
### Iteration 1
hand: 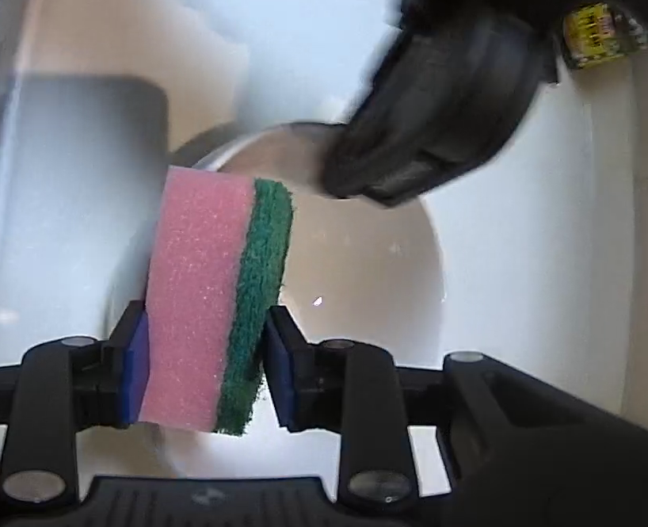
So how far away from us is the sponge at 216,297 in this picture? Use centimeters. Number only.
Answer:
13
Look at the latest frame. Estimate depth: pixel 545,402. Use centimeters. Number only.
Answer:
8

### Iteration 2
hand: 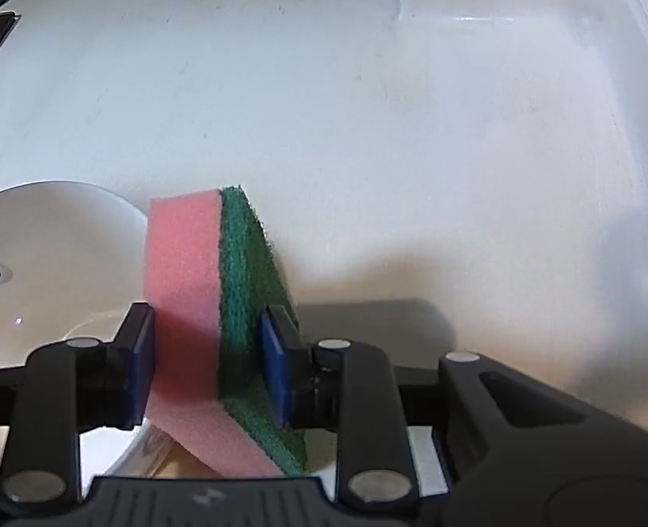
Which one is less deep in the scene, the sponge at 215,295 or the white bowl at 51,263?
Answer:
sponge
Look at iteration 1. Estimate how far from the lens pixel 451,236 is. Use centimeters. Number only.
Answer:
44
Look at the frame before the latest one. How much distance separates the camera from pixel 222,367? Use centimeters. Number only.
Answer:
13
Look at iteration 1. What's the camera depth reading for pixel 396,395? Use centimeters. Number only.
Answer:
9
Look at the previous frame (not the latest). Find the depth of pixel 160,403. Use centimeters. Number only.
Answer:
13
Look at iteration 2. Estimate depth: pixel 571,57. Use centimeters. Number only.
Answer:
32
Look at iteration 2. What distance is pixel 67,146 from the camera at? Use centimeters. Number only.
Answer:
34
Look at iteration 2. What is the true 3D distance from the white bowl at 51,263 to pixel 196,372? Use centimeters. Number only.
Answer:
18
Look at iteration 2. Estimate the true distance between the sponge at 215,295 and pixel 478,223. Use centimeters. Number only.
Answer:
17
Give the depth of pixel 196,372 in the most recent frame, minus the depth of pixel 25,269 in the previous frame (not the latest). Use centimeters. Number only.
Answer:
-9
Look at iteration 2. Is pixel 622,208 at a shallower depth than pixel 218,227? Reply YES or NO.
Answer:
NO
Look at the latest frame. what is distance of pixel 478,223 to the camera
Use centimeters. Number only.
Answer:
27
